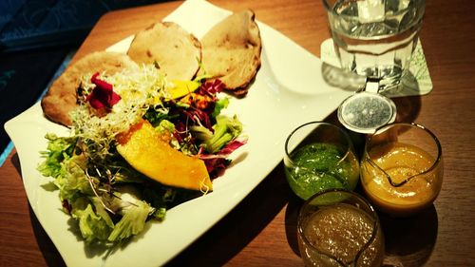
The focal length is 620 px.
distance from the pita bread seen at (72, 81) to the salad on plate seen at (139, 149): 147 millimetres
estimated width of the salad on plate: 151 millimetres
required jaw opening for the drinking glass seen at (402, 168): 56 millimetres
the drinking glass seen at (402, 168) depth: 435 millimetres
